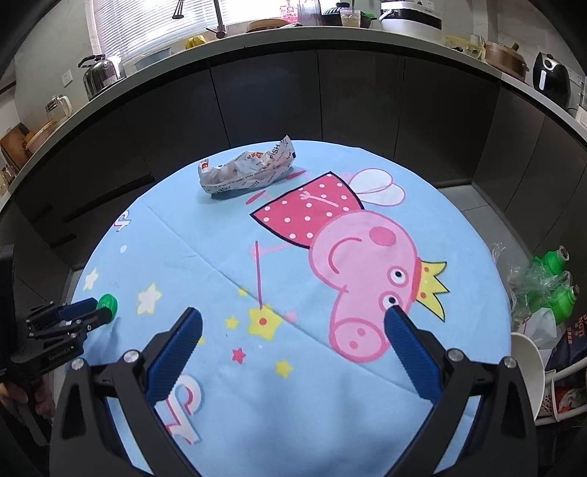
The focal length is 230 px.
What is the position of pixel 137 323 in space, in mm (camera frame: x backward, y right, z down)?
(-184, -166, 83)

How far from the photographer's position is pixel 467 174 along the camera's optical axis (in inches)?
40.89

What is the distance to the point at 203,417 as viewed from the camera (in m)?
0.128

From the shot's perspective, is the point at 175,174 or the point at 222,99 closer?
the point at 175,174

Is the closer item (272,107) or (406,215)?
(406,215)

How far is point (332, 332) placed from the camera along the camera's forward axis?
168 mm

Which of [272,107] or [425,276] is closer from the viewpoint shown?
[425,276]

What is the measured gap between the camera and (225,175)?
0.270 metres

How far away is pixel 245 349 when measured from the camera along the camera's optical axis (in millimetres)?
166

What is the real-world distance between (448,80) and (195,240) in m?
1.085

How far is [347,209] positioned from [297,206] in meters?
0.058

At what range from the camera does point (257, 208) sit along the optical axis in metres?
0.267

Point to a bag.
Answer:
(547,283)

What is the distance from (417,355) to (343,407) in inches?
3.69

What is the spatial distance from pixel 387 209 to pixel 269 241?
0.140 m

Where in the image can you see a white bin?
(528, 371)

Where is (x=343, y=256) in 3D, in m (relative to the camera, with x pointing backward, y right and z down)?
(-0.212, 0.047, 0.012)

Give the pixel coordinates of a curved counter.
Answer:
(330,40)

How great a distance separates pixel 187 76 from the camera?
495 millimetres

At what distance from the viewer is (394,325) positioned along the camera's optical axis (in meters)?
0.098
